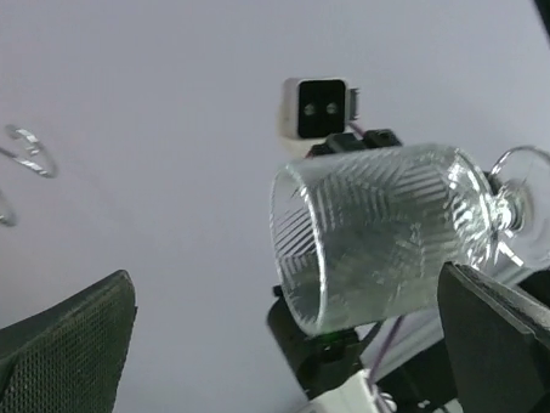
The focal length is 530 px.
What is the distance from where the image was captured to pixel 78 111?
698 mm

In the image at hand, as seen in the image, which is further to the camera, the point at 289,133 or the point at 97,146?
the point at 97,146

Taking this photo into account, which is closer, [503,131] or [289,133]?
[289,133]

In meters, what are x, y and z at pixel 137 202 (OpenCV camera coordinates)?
(-0.193, -0.006, 0.745)

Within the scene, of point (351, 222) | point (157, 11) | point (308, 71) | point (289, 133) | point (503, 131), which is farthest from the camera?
point (503, 131)

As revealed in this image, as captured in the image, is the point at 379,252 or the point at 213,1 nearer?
the point at 379,252

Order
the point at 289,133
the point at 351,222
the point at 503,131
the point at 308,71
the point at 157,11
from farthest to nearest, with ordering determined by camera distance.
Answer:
the point at 503,131 > the point at 308,71 > the point at 157,11 > the point at 289,133 > the point at 351,222

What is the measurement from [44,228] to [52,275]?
7.0 centimetres

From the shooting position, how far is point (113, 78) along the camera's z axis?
0.693 meters

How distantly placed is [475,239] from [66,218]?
65.0cm

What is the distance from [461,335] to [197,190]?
64.9cm

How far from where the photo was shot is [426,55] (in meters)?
0.749

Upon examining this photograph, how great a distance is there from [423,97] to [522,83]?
163mm

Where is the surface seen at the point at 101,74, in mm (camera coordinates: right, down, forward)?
(-226, -172, 689)

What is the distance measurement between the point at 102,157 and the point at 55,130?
0.223ft

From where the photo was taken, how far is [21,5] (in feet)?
2.138

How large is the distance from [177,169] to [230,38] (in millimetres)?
192

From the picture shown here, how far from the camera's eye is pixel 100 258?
0.759m

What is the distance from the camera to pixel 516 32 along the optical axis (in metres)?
0.759

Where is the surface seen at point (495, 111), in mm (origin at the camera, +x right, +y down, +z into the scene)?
(339, -147, 793)

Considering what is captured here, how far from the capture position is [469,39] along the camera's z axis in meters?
0.751

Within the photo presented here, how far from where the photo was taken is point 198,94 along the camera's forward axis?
0.716 m

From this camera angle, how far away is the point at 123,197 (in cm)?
74.0
